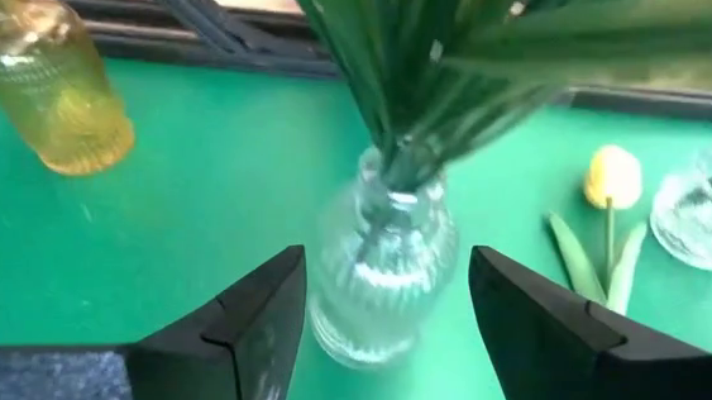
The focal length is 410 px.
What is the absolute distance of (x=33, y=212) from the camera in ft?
0.868

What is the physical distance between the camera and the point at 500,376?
8.9 centimetres

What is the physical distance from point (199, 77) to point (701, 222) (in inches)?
15.19

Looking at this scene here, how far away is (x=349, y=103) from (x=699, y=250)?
0.267 meters

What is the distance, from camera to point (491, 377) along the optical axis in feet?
0.735

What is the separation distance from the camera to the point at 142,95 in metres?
0.334

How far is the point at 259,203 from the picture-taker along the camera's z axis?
280 millimetres

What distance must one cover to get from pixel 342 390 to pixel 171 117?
9.58 inches

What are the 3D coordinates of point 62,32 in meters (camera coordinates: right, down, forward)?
(-0.167, -0.095, 0.226)

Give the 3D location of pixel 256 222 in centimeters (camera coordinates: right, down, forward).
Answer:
(-6.7, 1.5, 27.2)

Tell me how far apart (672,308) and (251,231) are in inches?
10.73

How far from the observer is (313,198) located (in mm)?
286

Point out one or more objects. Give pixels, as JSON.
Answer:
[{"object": "ribbed clear vase", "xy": [382, 270]}]

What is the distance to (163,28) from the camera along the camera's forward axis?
1.201ft

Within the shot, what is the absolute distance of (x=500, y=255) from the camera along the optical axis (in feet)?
0.323

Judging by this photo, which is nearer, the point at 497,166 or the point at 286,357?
the point at 286,357

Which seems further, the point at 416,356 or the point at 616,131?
the point at 616,131
